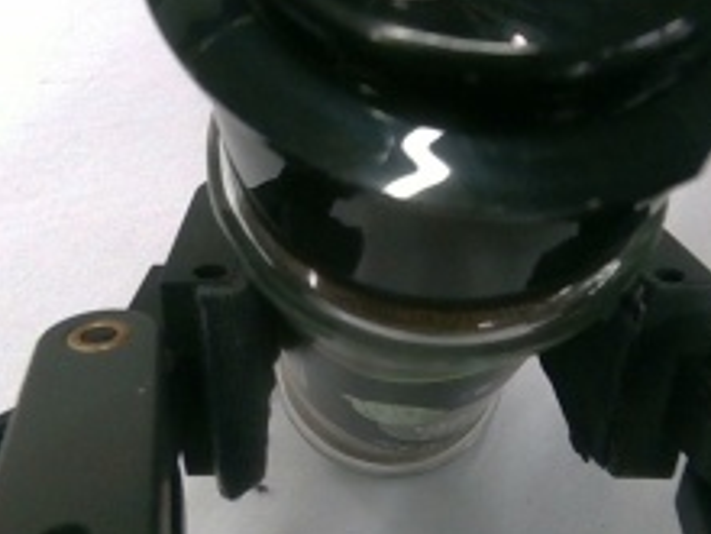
- whats closer to the camera the surface at (638, 370) or the surface at (563, 144)
Return JSON.
- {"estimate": "surface at (563, 144)"}
- Camera distance of the small shaker jar at (402, 286) (cm)? No need to be exact. Return JSON.
- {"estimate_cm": 5}
- Given the surface at (457, 69) and the surface at (134, 221), return the one closer to the camera. Return JSON.
- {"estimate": "surface at (457, 69)"}
- For this image, determine the depth of the surface at (24, 205). I need it in cm. No need to be exact. Return JSON.
- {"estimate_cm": 15}
- how far between the surface at (689, 283) and the surface at (134, 221)
I need it in cm. No need to be exact. Return JSON.
- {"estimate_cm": 11}
- I'd like to know the distance between the surface at (227, 409) and the surface at (24, 205). I need it in cm. No need to be exact. Return JSON.
- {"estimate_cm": 11}
